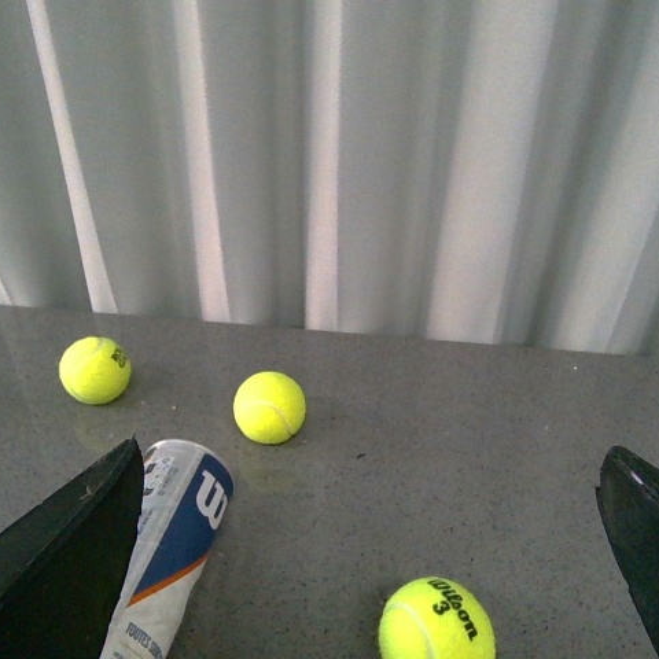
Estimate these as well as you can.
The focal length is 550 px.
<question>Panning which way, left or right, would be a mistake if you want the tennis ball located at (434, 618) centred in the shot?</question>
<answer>left</answer>
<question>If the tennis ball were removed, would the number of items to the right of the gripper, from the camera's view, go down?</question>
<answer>yes</answer>
